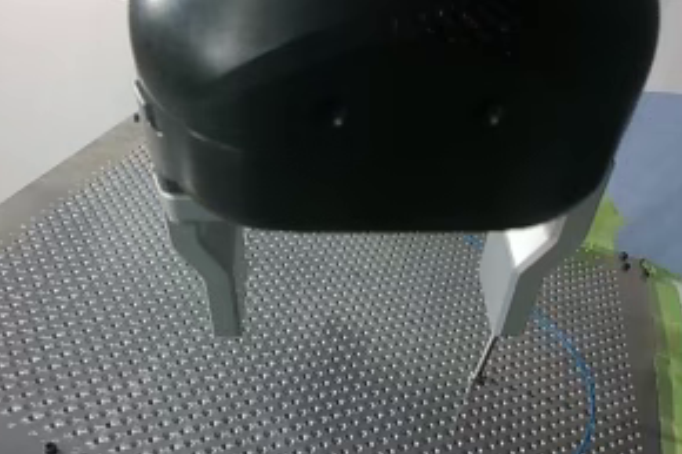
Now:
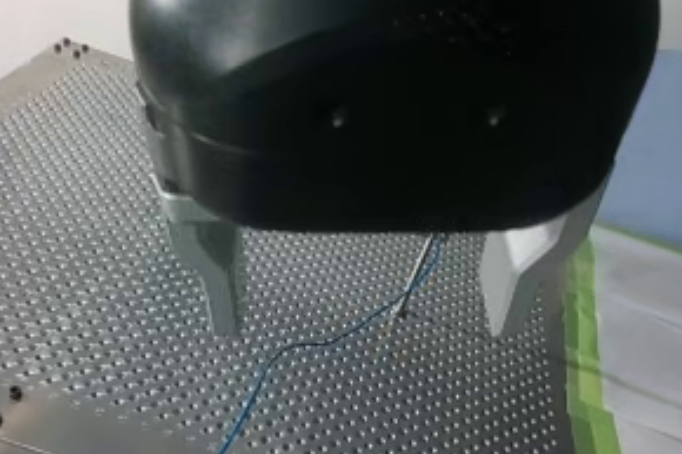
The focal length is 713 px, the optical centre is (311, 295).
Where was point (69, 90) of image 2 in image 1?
[147, 158]
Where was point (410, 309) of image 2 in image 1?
[488, 375]
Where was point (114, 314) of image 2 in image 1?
[183, 379]
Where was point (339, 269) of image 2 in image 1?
[412, 332]
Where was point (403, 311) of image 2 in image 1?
[480, 377]
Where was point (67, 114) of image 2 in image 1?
[144, 180]
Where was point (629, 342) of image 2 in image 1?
out of view
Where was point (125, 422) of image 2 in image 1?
out of view
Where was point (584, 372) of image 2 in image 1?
out of view
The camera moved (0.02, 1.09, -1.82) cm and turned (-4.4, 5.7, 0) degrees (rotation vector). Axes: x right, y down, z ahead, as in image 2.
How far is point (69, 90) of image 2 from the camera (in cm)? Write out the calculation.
In image 1: (147, 158)
Lens distortion: small
Without the rotation = (147, 158) rotated by (4.4, -5.7, 0) degrees = (66, 95)
Parallax in y = 95 - 90 = 5 px, too small to triangulate
Depth by eye: about 99.9 cm
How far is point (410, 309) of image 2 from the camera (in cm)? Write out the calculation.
In image 1: (488, 375)
Lens distortion: small
Without the rotation = (488, 375) rotated by (4.4, -5.7, 0) degrees = (413, 319)
Parallax in y = 319 - 309 = 10 px
Pixels from centre = 319 - 295 = 24 px
Depth = (focal length * move down - pixels from centre * move ahead) / parallax = (713 * 1.09 - 24 * (-1.82)) / 10 = (777.17 - (-43.68)) / 10 = 820.85 / 10 = 82.1 cm
